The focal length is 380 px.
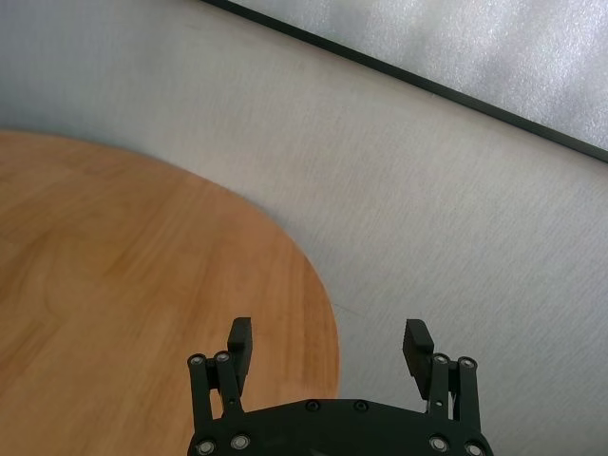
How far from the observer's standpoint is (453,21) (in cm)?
41.5

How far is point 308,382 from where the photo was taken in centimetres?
31.9

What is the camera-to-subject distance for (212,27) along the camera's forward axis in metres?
0.503

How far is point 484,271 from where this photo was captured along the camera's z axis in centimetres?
53.8

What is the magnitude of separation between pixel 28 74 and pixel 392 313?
70.6cm

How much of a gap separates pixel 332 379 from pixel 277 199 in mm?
312

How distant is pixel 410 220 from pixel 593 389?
0.388 meters

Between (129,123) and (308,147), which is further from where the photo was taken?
(129,123)

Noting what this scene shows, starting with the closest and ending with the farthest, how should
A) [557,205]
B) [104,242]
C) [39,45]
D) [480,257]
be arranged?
[104,242], [557,205], [480,257], [39,45]

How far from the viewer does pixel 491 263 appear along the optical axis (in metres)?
0.531

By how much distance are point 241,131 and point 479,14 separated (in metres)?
0.331

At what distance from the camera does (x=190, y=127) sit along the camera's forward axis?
568 millimetres

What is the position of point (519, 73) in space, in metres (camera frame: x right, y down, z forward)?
(0.243, -0.177, 0.419)

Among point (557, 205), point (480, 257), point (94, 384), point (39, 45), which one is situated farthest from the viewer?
point (39, 45)

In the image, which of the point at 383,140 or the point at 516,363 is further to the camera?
the point at 516,363

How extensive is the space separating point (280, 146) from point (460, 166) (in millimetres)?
248

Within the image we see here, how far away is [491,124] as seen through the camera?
0.463m

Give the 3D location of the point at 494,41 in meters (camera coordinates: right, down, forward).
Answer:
(0.212, -0.210, 0.413)

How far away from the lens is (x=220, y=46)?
0.510 meters

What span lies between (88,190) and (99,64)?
0.769 feet

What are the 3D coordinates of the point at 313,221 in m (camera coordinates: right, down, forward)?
(0.014, -0.013, 0.577)

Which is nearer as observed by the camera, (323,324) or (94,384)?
(94,384)

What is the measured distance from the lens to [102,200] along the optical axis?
44.8 cm
